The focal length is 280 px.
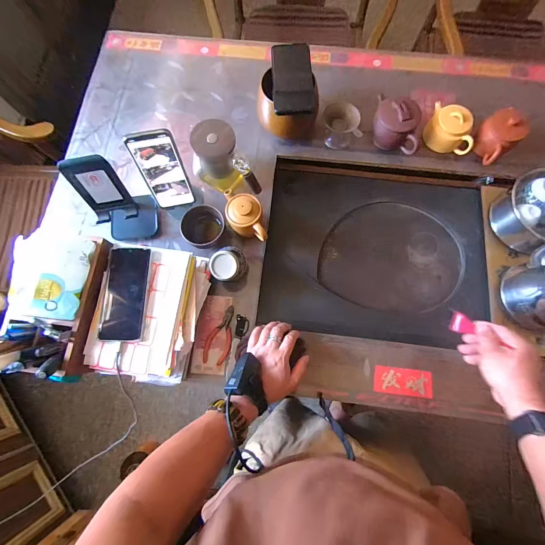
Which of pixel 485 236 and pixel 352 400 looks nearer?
pixel 352 400

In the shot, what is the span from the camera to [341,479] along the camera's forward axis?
12.22 inches

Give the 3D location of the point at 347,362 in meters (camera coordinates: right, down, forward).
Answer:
(0.144, 0.174, 0.539)

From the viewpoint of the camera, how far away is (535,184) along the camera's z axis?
566 millimetres

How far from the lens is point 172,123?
26.98 inches

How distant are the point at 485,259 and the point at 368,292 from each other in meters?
0.258

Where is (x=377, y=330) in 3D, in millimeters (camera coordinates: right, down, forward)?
(229, 127, 610)

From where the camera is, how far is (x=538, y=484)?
0.322 meters

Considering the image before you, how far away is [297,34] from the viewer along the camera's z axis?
4.289 feet

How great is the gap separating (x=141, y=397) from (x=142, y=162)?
1.042m

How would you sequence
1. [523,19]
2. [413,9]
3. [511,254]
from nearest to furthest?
[511,254] < [523,19] < [413,9]

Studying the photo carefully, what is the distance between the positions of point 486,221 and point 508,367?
0.371 m

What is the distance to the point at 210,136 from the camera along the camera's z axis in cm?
52.1

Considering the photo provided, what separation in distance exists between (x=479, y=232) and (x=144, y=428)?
1.391 m

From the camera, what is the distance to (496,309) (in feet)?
1.898

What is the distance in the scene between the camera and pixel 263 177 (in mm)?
656

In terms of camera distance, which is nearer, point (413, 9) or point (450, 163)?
point (450, 163)

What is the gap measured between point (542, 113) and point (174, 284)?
0.977 m

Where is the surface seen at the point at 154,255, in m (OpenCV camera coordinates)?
(-0.215, -0.031, 0.509)

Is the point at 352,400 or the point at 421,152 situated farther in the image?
the point at 421,152

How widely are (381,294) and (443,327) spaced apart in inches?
5.36

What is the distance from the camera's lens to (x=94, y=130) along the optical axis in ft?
2.225

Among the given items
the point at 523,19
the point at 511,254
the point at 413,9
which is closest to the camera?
the point at 511,254
